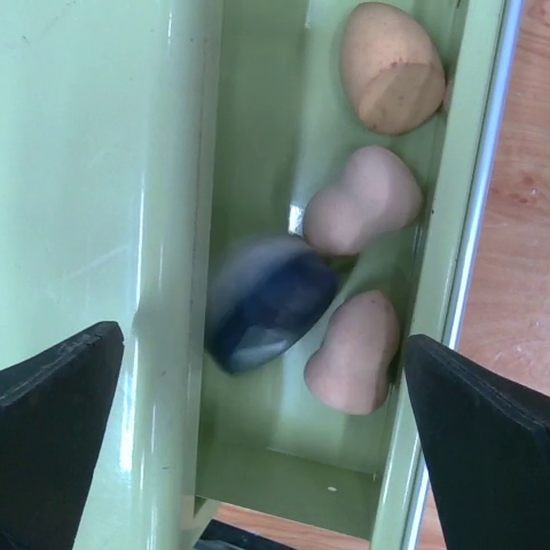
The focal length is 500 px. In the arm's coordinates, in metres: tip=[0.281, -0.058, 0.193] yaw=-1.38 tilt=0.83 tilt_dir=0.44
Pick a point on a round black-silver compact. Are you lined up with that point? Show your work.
Round black-silver compact: at (268, 304)
Going straight down, the gripper lands at: (297, 317)
Gap right in the picture ≈ -0.011 m
Gap up in the picture ≈ 0.005 m
Picture right, in the arm's axes = (cos(yaw), sin(yaw)) = (cos(-1.38), sin(-1.38)) = (0.190, -0.982)
Picture up, in the arm's axes = (-sin(yaw), cos(yaw)) = (0.982, 0.190)
Move = gap right × picture right + gap up × picture up = -0.011 × (0.190, -0.982) + 0.005 × (0.982, 0.190) = (0.003, 0.012) m
New position = tip + move = (0.281, -0.058) + (0.003, 0.012) = (0.284, -0.046) m
Length of the move = √(0.003² + 0.012²) = 0.012 m
Lined up (within 0.02 m)? 0.012 < 0.02, so yes
